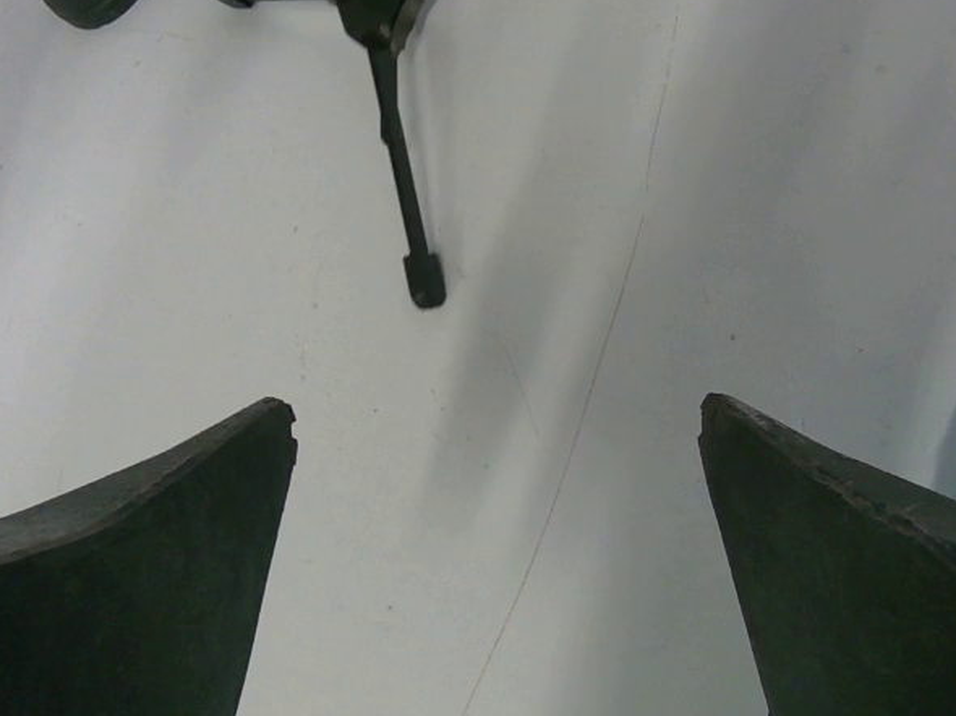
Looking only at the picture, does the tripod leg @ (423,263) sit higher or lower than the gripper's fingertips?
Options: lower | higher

higher

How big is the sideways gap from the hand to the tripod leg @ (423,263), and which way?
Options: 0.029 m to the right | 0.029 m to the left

0.029 m to the left

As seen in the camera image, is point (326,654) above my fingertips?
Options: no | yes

no

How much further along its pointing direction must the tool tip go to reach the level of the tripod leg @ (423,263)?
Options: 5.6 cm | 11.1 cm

11.1 cm

